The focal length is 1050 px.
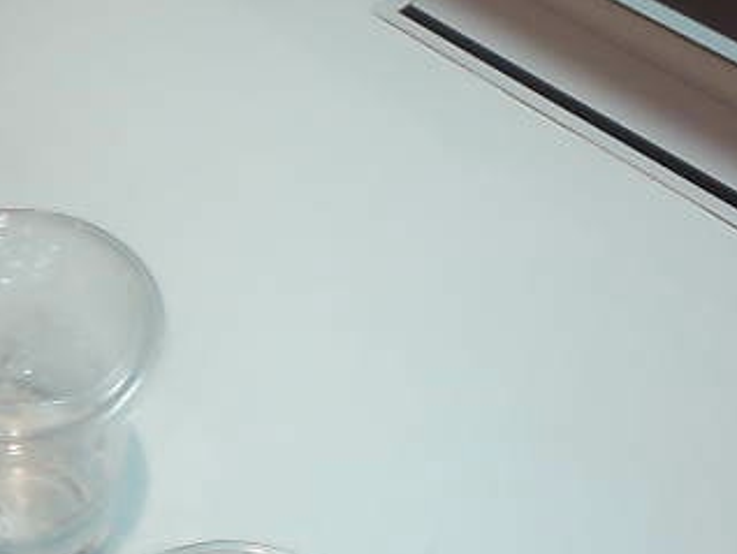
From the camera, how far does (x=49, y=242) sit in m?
0.329

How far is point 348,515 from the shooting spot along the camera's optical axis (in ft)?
1.492

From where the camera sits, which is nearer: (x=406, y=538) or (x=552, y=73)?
(x=406, y=538)

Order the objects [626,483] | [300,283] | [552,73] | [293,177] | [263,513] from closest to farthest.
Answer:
[263,513] → [626,483] → [300,283] → [293,177] → [552,73]

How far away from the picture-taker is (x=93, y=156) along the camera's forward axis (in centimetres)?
57.7

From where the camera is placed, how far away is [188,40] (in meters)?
0.666

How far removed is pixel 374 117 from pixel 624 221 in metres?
0.158

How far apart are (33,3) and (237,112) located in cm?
16.5

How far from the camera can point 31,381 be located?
0.296m

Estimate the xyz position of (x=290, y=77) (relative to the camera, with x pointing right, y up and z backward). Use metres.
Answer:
(-0.048, 0.125, -0.657)

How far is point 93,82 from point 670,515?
39.5 centimetres

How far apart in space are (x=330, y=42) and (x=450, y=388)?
0.280m

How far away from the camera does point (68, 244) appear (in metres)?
0.330

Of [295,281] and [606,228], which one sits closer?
[295,281]

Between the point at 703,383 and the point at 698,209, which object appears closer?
the point at 703,383

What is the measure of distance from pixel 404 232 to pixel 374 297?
53 millimetres

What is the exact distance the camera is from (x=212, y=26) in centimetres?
68.0

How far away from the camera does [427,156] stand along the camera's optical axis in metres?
0.628

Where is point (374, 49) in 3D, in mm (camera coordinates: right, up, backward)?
(4, 149, -694)

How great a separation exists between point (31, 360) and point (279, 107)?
36.0 cm

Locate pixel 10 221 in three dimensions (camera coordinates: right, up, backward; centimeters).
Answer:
(-11.6, 1.8, -33.2)

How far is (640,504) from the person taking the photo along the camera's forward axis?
19.25 inches

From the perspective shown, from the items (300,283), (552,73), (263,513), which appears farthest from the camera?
(552,73)
